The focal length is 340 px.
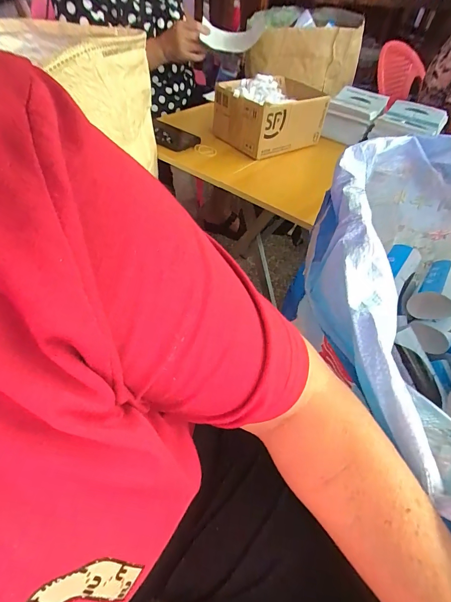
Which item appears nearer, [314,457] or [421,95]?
[314,457]

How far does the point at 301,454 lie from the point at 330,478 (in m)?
0.02

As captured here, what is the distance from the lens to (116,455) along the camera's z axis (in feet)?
0.42

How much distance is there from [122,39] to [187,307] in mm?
633

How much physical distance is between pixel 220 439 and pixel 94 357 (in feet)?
0.98

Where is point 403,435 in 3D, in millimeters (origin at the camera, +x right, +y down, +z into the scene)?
(118, 89, 222)

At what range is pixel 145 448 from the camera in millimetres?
137

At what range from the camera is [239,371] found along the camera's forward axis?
6.85 inches

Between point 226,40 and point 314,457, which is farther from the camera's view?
point 226,40

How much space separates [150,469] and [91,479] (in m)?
0.03

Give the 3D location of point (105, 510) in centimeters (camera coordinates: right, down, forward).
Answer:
(-4.9, 8.5, 13.6)

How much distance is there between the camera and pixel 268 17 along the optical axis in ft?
3.55

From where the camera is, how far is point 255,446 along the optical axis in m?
0.36

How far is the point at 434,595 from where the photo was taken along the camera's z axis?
172 millimetres

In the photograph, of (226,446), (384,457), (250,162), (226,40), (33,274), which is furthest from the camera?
(226,40)

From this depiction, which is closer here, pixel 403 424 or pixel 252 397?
pixel 252 397

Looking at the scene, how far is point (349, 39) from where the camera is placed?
1018 mm

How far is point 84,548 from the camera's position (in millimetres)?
133

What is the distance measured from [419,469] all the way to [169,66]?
1151 mm

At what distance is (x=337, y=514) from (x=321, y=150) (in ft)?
2.58

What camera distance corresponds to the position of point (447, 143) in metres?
0.38

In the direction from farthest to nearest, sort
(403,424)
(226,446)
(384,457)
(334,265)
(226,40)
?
(226,40) > (226,446) > (334,265) > (403,424) > (384,457)

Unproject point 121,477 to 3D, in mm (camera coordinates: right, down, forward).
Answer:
(-42, 71, 136)
